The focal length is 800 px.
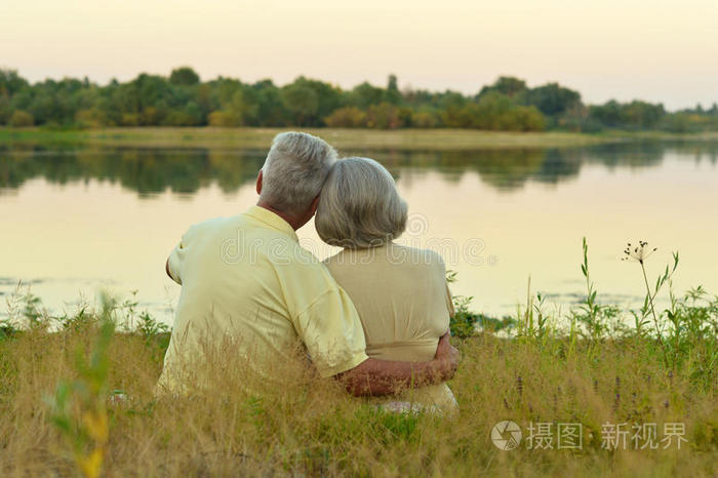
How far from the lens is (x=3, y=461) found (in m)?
2.83

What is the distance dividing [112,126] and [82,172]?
48.4m

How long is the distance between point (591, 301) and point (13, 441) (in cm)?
319

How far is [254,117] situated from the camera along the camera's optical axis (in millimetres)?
76062

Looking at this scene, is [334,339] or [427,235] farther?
[427,235]

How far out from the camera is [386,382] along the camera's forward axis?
329 centimetres

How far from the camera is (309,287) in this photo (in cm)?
309

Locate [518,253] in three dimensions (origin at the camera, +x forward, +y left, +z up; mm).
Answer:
(12680, -2521, -235)

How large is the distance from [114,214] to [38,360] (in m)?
13.4

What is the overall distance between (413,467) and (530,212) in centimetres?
1599

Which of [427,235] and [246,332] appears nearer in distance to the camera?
[246,332]

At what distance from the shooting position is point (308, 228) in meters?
12.0

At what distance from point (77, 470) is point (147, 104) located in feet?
262

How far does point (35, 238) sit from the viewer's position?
541 inches

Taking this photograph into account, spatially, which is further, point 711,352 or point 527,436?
point 711,352

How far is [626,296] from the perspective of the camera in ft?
30.4

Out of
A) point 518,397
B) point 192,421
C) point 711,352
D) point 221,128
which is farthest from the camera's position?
point 221,128

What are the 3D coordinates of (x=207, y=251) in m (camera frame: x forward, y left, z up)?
(3.22, 0.61, -0.05)

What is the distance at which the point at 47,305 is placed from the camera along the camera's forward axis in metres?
8.57

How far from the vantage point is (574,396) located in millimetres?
3518

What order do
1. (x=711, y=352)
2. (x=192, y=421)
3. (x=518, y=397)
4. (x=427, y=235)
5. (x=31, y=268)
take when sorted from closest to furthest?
(x=192, y=421), (x=518, y=397), (x=711, y=352), (x=31, y=268), (x=427, y=235)

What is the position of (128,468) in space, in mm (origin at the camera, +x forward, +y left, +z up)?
(2715, 779, -776)

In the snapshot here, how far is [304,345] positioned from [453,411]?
0.73m
